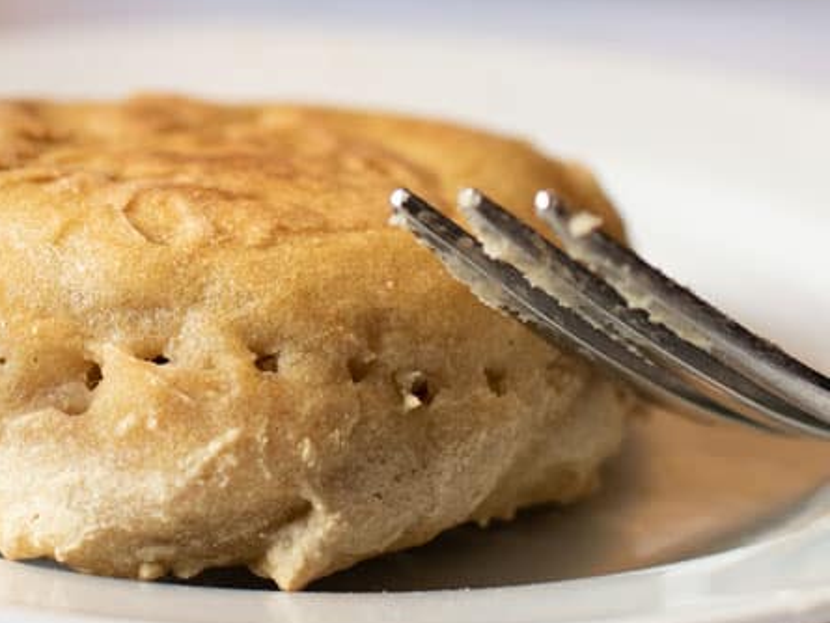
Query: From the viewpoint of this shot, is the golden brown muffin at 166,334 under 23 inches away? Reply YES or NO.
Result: YES.
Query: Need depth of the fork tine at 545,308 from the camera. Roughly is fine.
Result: It's roughly 14 inches from the lens.
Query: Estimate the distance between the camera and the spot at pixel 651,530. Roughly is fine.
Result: Somewhere near 15 inches.
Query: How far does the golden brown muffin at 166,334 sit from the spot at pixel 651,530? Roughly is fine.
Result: Around 2 inches, point to point.
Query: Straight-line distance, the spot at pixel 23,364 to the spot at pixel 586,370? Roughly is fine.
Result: Estimated: 2 inches.
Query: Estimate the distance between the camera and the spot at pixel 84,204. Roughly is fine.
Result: The spot at pixel 84,204 sits about 14 inches away.
